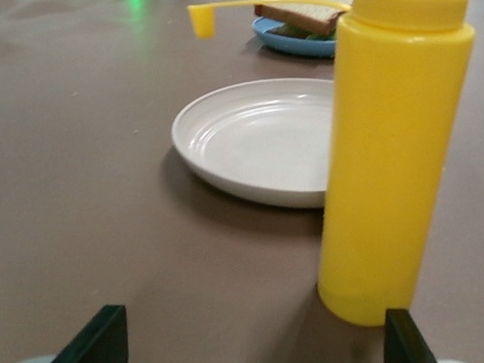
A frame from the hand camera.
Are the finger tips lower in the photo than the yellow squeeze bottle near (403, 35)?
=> yes
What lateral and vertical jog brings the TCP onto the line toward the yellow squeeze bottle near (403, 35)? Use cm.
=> right: 4.7 cm, up: 10.0 cm
